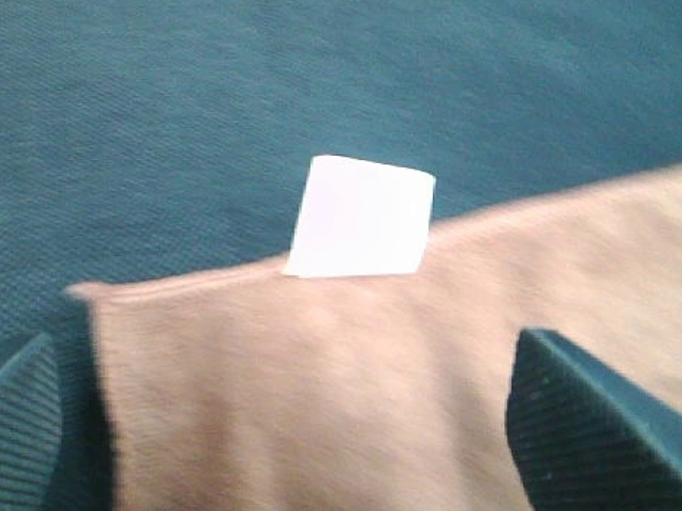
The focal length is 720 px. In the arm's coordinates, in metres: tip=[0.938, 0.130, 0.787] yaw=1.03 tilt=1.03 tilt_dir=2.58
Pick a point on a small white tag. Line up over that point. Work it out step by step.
Small white tag: pixel (363, 222)
Where the gripper would land: (268, 481)
Error right in the image: about 0.028 m
Error up in the image: about 0.076 m
Image right, in the arm's axes = (cos(yaw), sin(yaw)) = (cos(1.03), sin(1.03)) = (0.515, 0.857)
Image up, in the arm's axes = (-sin(yaw), cos(yaw)) = (-0.857, 0.515)
Move = error right * image right + error up * image up = 0.028 * (0.515, 0.857) + 0.076 * (-0.857, 0.515) = (-0.051, 0.063) m
Goal = tip + move = (0.938, 0.130) + (-0.051, 0.063) = (0.887, 0.193) m
Distance to move = sqrt((-0.051)^2 + 0.063^2) = 0.081 m
Lined up before the move (within 0.02 m)? 0.081 >= 0.02, so no
